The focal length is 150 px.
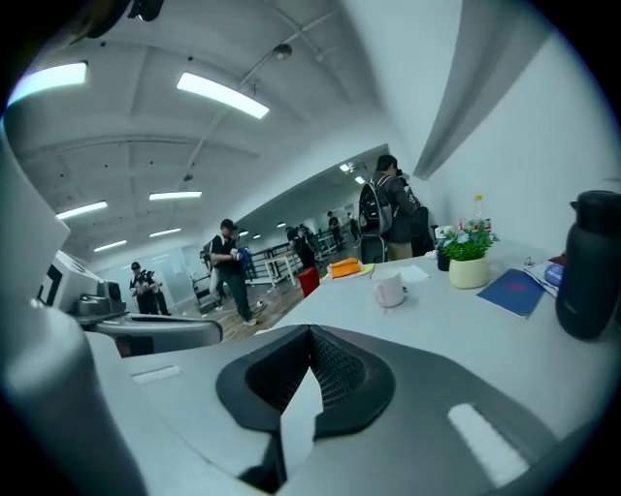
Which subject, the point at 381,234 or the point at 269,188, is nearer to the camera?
the point at 381,234

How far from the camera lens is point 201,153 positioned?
2.231 meters

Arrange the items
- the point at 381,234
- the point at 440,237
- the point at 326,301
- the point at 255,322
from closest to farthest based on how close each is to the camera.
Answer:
the point at 440,237
the point at 326,301
the point at 381,234
the point at 255,322

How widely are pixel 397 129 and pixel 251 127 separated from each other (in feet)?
8.125

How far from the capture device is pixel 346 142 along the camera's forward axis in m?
2.194

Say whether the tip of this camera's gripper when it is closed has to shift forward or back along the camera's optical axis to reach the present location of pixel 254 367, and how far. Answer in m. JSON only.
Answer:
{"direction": "back", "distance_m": 0.051}

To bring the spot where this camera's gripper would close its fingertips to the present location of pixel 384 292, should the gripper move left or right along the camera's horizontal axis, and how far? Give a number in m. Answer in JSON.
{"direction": "right", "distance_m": 0.205}

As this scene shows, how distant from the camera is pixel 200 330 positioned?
97mm

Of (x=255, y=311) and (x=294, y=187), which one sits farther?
(x=294, y=187)

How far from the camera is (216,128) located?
182.4cm

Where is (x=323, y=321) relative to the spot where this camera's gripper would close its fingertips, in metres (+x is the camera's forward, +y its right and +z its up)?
(0.309, 0.045, -0.161)

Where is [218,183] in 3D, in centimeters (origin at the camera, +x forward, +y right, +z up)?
(365.8, -268.7, 195.4)

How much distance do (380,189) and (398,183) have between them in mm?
159

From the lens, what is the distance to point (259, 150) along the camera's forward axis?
2955 millimetres

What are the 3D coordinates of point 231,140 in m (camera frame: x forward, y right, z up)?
(2.292, -1.569, 2.166)

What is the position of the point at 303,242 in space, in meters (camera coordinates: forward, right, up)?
(3.041, -0.159, 0.158)

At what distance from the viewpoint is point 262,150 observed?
9.759 ft

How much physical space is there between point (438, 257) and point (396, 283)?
0.856 feet

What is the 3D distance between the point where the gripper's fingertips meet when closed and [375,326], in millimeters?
298

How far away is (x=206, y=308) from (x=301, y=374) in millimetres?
3944

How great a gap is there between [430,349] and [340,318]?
25.2 centimetres

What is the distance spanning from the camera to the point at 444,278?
377mm

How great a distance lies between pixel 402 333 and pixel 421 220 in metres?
2.074

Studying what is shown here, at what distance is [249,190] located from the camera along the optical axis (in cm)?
344.5

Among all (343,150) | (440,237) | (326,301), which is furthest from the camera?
(343,150)

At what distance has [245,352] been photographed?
0.065 meters
